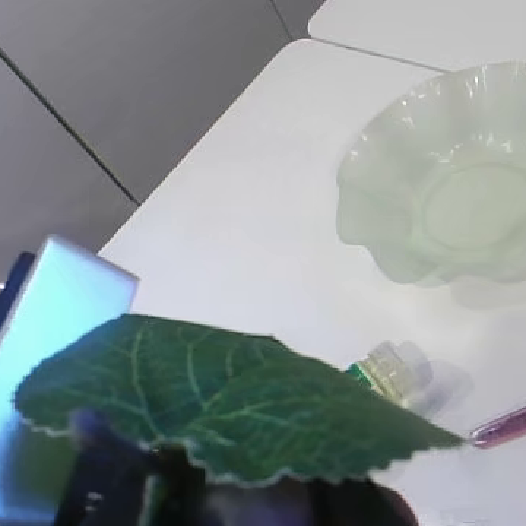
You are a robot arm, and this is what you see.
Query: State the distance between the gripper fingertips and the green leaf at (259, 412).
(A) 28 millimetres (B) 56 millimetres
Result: A
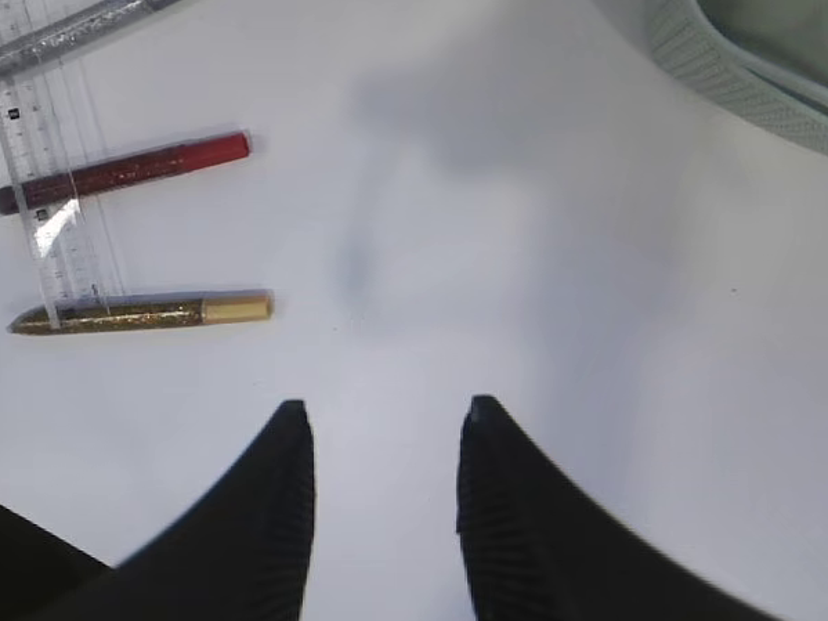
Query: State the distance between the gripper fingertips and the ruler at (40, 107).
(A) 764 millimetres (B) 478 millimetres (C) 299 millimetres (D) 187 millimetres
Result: C
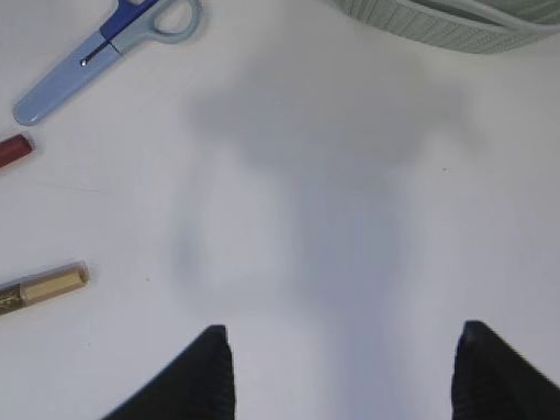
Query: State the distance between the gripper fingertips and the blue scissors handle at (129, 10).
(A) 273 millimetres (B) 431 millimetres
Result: A
